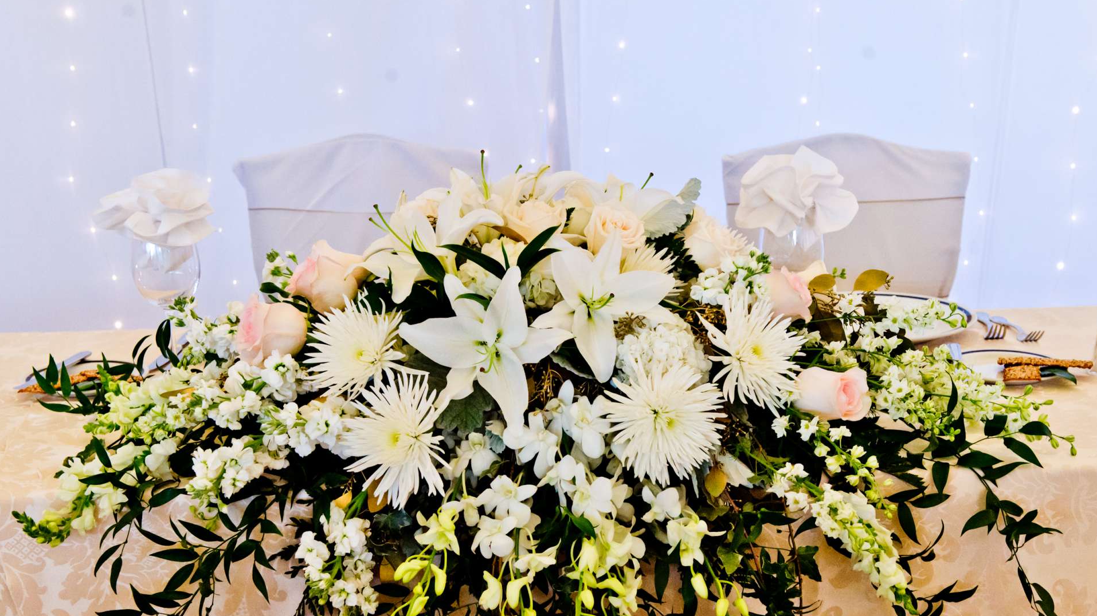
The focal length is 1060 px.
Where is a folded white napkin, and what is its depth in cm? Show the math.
Position in the image: (159, 209)
Opposite edges: (91, 215), (212, 208)
Size in pixels = √((212 − 91)² + (215 − 208)²) = 121 px
True size ≈ 17.2 cm
Depth = focal length × true size / size in pixels = 1060 × 17.2 / 121 = 150.7 cm
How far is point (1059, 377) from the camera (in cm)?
141.4
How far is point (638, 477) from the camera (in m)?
0.94
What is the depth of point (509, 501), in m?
0.93
